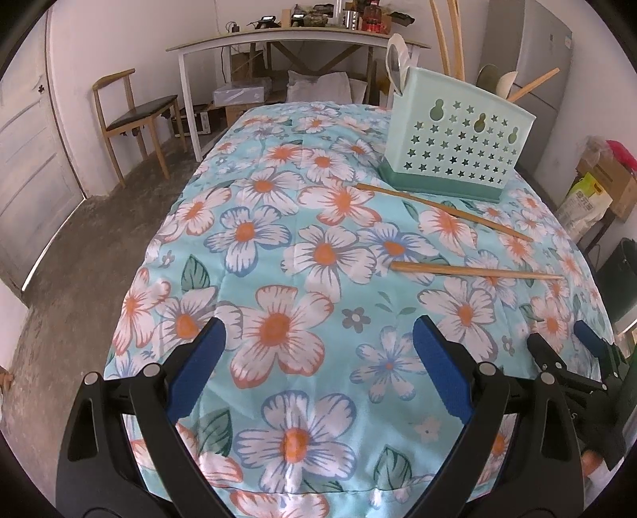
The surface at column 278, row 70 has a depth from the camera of 157.9 centimeters.
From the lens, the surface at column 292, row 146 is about 28.5 centimeters away.
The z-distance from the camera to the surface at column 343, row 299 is 16.2 centimeters.
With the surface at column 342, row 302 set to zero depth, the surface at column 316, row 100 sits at 115.8 centimeters.
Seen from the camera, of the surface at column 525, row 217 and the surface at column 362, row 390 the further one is the surface at column 525, row 217.
